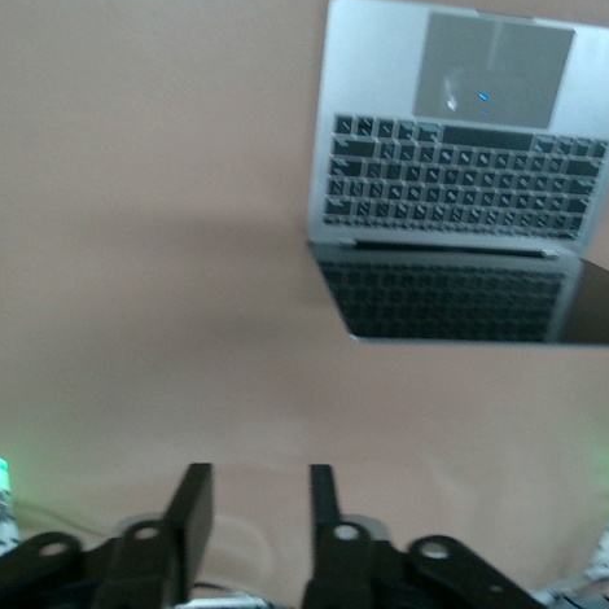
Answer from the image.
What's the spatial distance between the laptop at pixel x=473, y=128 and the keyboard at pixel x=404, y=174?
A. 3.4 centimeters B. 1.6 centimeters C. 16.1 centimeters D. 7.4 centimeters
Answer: D.
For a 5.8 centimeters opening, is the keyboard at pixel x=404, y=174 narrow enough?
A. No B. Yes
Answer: A.
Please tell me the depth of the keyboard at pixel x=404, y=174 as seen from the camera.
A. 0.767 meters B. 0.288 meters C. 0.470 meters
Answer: C.
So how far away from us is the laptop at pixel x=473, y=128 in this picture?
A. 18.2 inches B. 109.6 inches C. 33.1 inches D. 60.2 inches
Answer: A.
